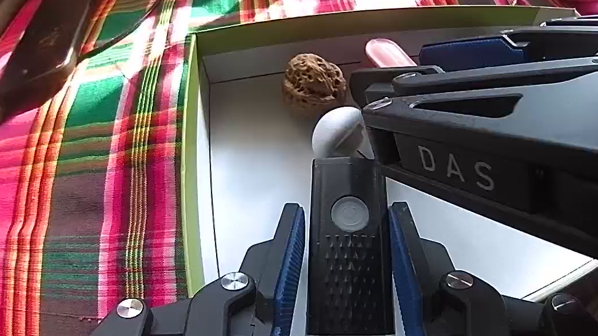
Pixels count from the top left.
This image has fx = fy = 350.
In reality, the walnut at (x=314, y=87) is 0.029 m wide.
